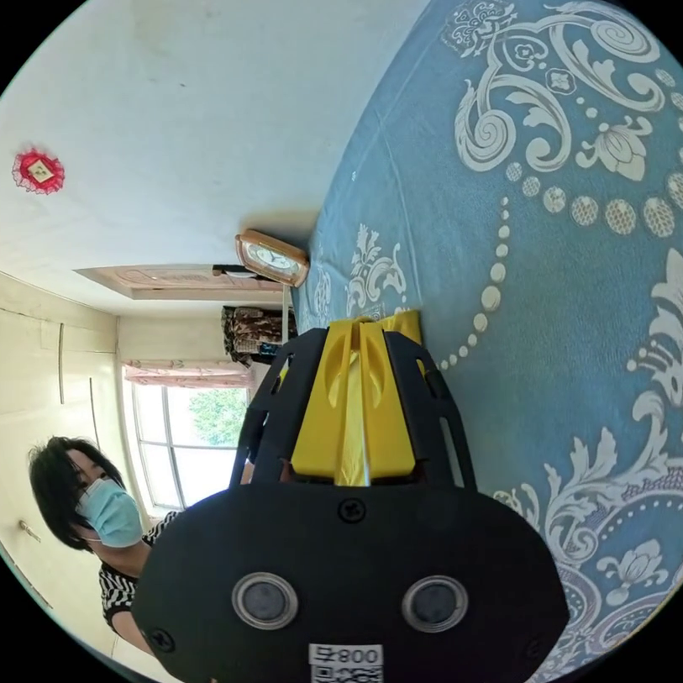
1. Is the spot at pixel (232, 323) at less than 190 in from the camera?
Yes.
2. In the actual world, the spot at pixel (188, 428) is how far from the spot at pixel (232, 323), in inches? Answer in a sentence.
The vector from the spot at pixel (188, 428) to the spot at pixel (232, 323) has a length of 94.3 in.
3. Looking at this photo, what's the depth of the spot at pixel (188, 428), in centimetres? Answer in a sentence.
In this image, the depth of the spot at pixel (188, 428) is roughly 359.3 cm.
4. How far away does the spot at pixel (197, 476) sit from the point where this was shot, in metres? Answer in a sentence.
Looking through the camera, the spot at pixel (197, 476) is about 3.625 m away.
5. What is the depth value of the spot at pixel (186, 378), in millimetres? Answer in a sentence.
The z-distance from the camera to the spot at pixel (186, 378) is 3387 mm.
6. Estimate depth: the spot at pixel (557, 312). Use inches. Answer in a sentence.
The spot at pixel (557, 312) appears at a camera distance of 4.7 in.
